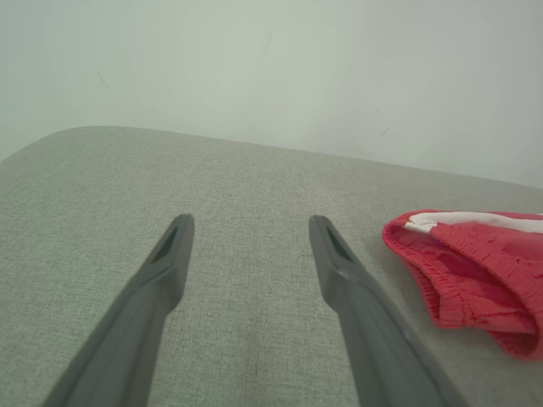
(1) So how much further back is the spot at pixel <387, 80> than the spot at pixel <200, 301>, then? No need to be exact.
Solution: By about 36 cm.
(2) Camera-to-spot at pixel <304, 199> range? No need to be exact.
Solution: 30 cm or so.
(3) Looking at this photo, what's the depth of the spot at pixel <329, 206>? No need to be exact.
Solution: Its depth is about 30 cm.
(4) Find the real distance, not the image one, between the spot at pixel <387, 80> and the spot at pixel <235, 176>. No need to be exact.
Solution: Best guess: 40 cm.
